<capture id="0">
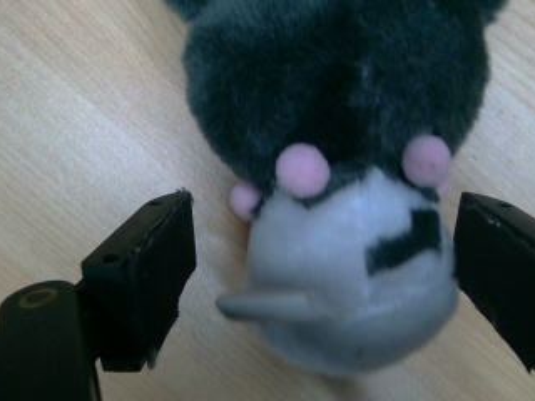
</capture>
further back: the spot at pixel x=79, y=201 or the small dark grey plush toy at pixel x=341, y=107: The spot at pixel x=79, y=201
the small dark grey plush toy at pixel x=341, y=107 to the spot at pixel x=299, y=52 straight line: 13 mm
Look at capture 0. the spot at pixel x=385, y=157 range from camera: 72 mm
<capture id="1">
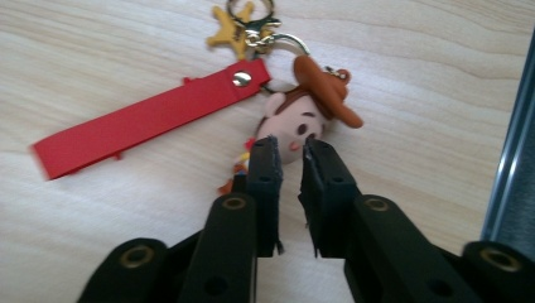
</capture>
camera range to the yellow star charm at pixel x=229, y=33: 133 mm
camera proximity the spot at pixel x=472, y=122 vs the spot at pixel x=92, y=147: The spot at pixel x=92, y=147
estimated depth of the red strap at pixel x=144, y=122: 121 mm
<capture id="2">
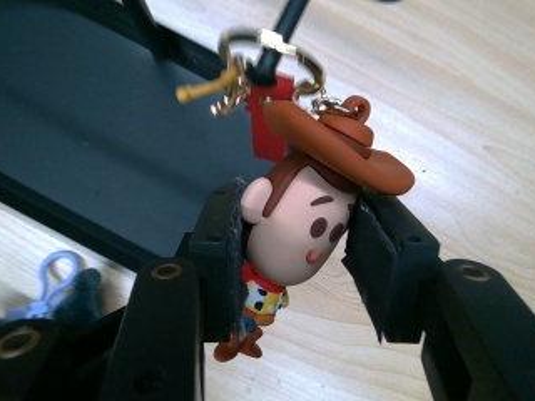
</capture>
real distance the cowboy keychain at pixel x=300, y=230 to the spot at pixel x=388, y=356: 228 mm
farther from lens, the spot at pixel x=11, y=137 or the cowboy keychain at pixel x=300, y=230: The spot at pixel x=11, y=137
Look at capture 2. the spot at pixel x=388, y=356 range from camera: 271 mm
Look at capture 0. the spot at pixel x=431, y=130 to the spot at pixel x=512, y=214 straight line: 25 mm
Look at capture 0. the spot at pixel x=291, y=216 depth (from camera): 73 mm
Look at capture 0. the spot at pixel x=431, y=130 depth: 72 mm
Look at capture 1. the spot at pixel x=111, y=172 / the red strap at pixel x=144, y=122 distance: 30 mm
